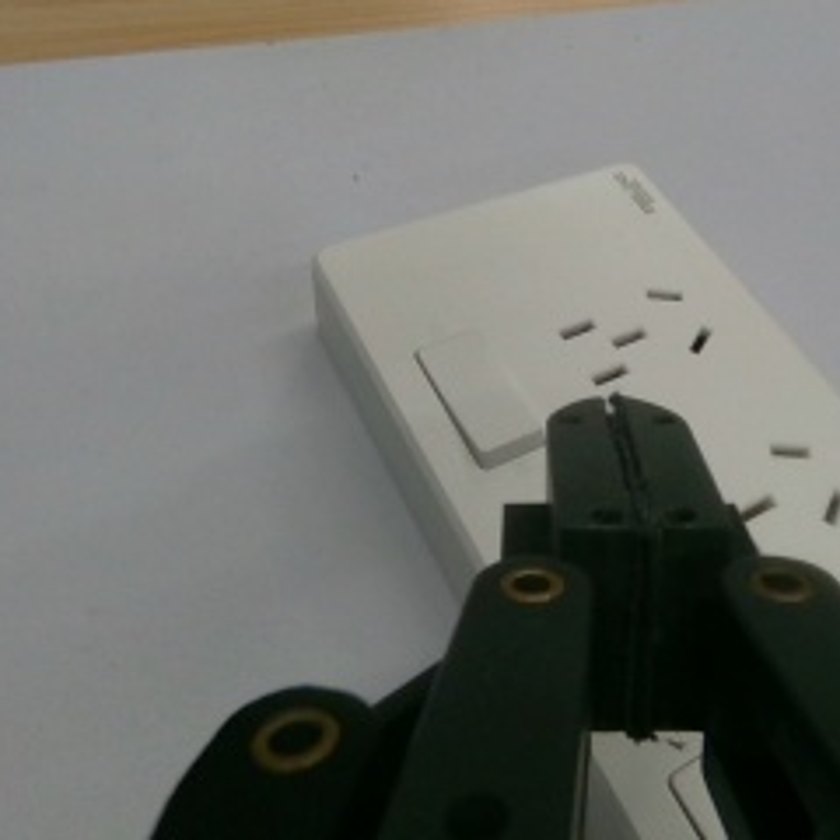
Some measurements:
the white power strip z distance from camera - 0.162 metres
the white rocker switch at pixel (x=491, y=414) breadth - 0.015 metres
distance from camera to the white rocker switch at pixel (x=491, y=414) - 0.143 metres
